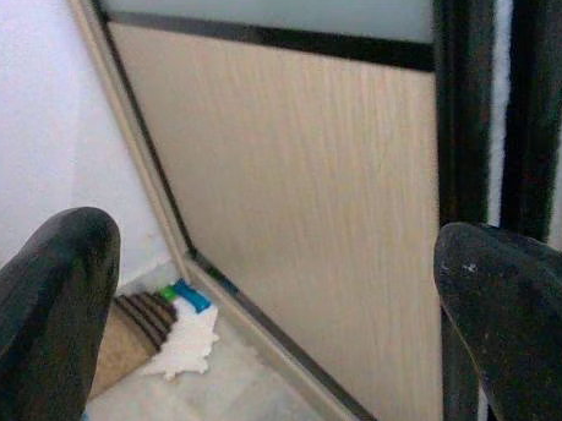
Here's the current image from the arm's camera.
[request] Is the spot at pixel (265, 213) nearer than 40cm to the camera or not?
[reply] No
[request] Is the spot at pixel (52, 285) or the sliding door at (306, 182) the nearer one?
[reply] spot at pixel (52, 285)
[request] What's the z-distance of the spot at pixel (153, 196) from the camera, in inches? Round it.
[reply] 43
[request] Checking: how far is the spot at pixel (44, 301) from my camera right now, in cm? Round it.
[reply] 7
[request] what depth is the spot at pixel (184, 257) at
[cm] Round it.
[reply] 116
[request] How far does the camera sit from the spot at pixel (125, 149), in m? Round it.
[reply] 1.07
